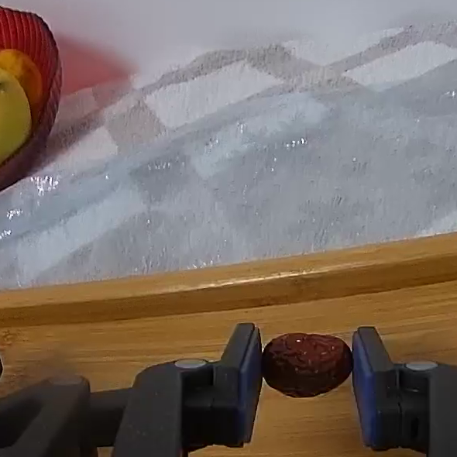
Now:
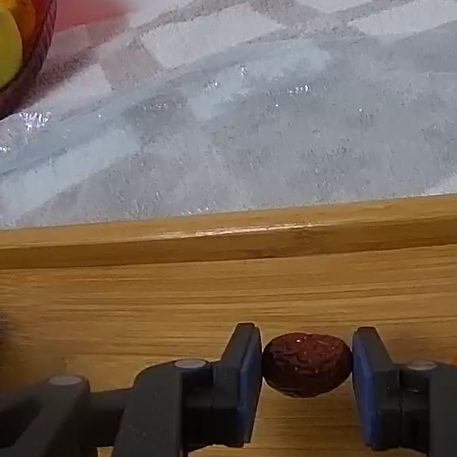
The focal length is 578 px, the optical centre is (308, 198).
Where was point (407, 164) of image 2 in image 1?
[400, 208]
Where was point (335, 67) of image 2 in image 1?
[330, 118]
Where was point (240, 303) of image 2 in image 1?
hidden
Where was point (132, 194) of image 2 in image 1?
[141, 251]
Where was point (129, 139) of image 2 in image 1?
[136, 198]
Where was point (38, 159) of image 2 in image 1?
[50, 221]
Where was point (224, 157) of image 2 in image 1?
[226, 212]
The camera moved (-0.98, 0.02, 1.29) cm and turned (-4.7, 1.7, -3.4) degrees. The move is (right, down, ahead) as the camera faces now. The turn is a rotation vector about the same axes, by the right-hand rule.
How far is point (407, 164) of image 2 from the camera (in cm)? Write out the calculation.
In image 1: (400, 208)
Lens distortion: small
Without the rotation = (400, 208) rotated by (4.7, -1.7, 3.4) degrees = (383, 166)
Disparity in x = 383 - 407 = -24 px
Pixels from centre = 383 - 308 = 75 px
Depth = (focal length * move right - pixels from centre * move ahead) / disparity = (578 * (-0.98) - 75 * 1.29) / (-24) = (-566.44 - 96.75) / (-24) = -663.19 / (-24) = 27.6 cm
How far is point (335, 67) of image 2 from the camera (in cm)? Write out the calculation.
In image 1: (330, 118)
Lens distortion: small
Without the rotation = (330, 118) rotated by (4.7, -1.7, 3.4) degrees = (319, 70)
Disparity in x = 319 - 335 = -16 px
Pixels from centre = 319 - 308 = 11 px
Depth = (focal length * move right - pixels from centre * move ahead) / disparity = (578 * (-0.98) - 11 * 1.29) / (-16) = (-566.44 - 14.19) / (-16) = -580.63 / (-16) = 36.3 cm
